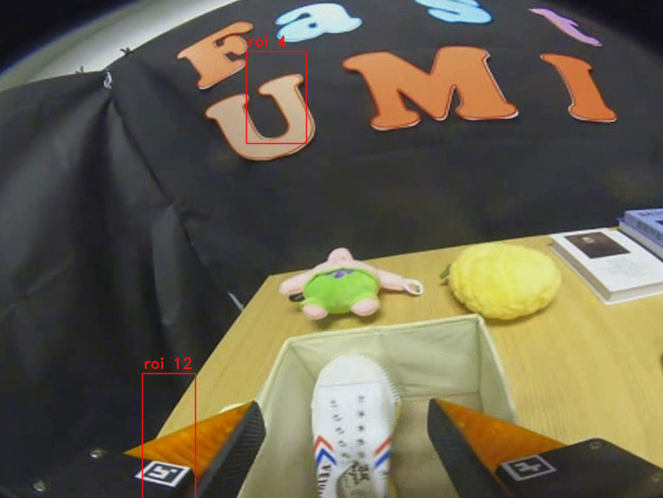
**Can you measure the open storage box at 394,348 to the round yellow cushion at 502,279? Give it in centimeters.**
approximately 20.6 cm

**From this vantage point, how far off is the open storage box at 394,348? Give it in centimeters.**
approximately 25.6 cm

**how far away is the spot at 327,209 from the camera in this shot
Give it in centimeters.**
approximately 73.9 cm

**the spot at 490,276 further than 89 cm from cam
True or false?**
false

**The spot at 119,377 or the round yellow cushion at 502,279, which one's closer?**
the round yellow cushion at 502,279

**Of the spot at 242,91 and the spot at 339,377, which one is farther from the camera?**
the spot at 242,91

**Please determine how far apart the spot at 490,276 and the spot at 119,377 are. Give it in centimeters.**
approximately 90.6 cm

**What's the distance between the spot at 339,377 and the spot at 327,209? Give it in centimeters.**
approximately 54.3 cm

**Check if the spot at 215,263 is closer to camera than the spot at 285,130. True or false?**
false

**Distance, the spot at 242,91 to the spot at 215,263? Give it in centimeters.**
approximately 53.1 cm

